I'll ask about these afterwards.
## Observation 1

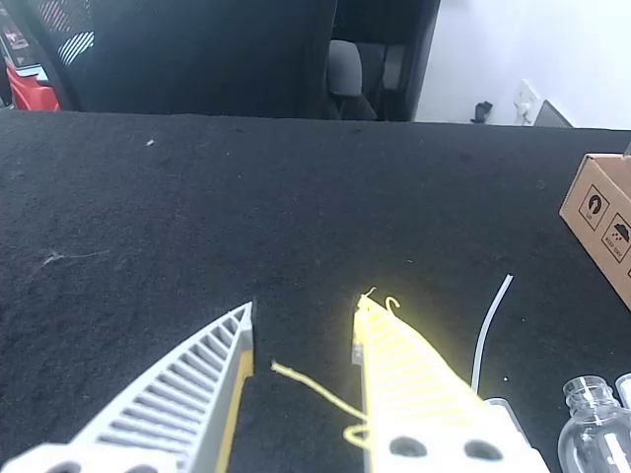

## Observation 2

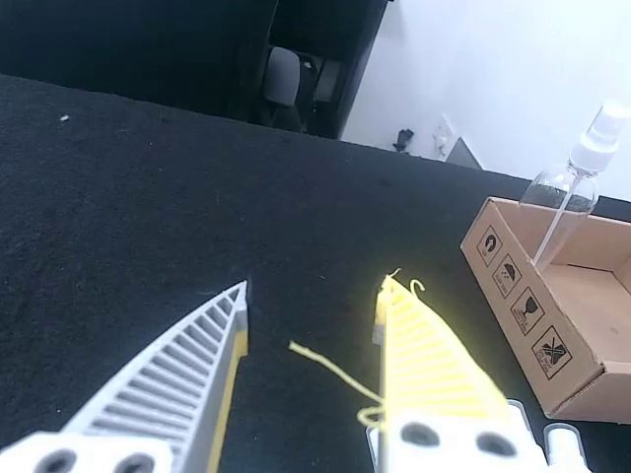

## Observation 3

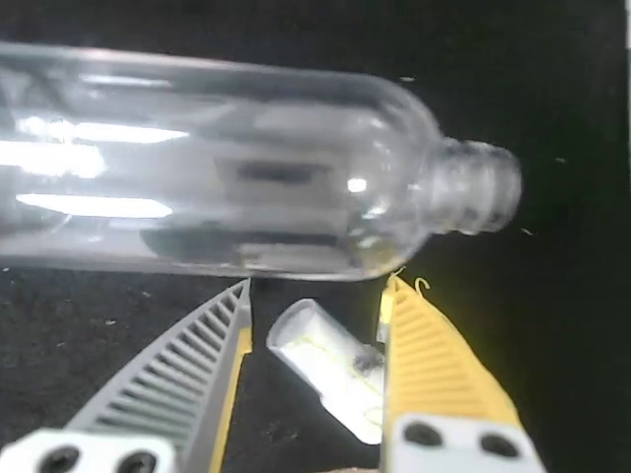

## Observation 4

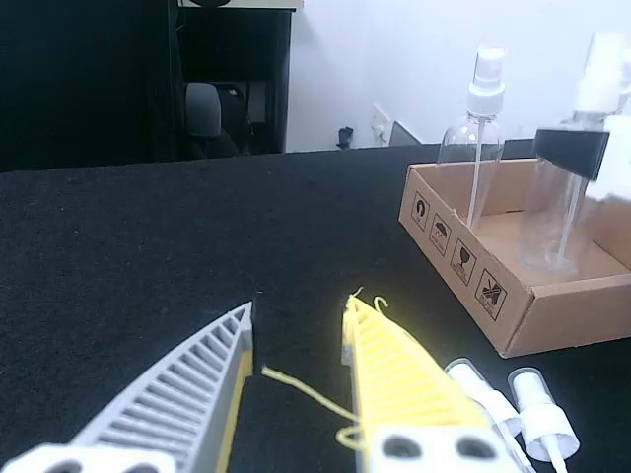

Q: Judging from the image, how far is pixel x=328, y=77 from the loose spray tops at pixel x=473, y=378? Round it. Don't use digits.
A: one hundred forty-seven centimetres
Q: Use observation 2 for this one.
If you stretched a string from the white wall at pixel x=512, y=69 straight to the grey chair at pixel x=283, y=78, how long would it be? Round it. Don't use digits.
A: seventy-two centimetres
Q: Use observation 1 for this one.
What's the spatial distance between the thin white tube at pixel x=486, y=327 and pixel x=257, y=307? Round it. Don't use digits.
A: fourteen centimetres
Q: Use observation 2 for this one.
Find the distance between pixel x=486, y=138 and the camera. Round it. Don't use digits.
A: one hundred twenty-nine centimetres
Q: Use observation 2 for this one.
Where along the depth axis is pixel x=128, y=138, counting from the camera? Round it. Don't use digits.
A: thirty-eight centimetres
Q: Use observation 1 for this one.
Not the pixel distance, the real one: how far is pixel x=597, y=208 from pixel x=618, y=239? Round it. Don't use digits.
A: three centimetres
